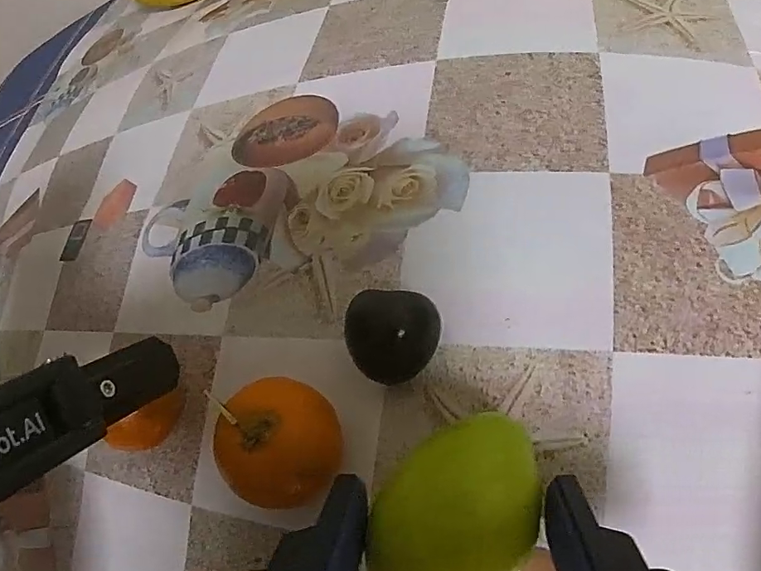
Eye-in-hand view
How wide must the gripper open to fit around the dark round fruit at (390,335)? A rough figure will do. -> The dark round fruit at (390,335) has a width of 3 cm.
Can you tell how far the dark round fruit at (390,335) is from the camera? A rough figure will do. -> The estimated depth of the dark round fruit at (390,335) from the camera is 13 cm.
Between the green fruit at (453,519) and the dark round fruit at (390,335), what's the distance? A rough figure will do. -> Going straight from the green fruit at (453,519) to the dark round fruit at (390,335) covers 5 cm.
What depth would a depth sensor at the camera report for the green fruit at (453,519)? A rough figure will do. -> Seen from the camera, the green fruit at (453,519) lies at a depth of 10 cm.
